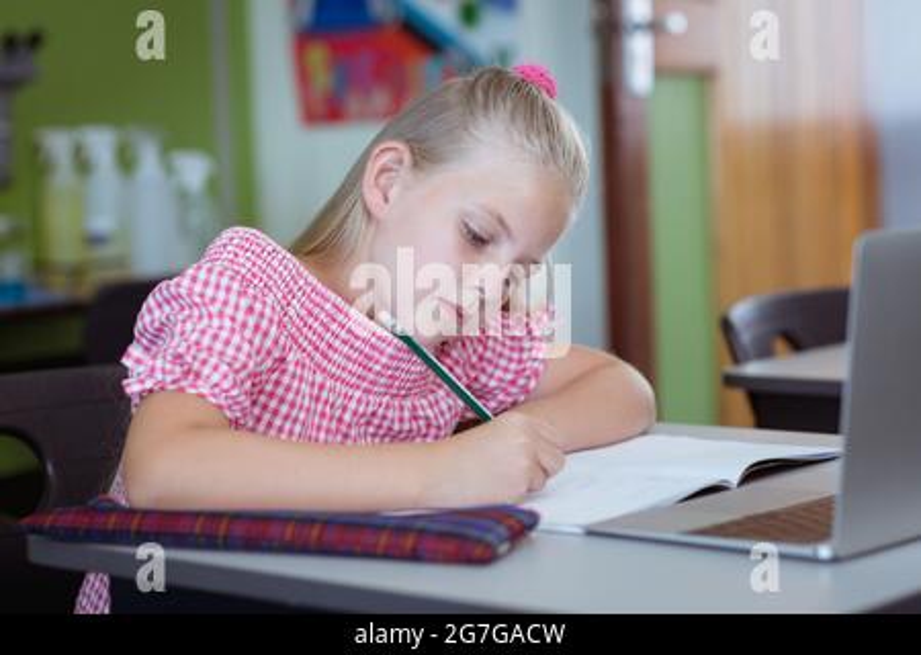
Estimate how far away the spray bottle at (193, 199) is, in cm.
355.9
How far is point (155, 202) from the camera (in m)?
3.385
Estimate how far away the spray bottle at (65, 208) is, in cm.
324.2
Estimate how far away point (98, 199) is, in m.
3.305
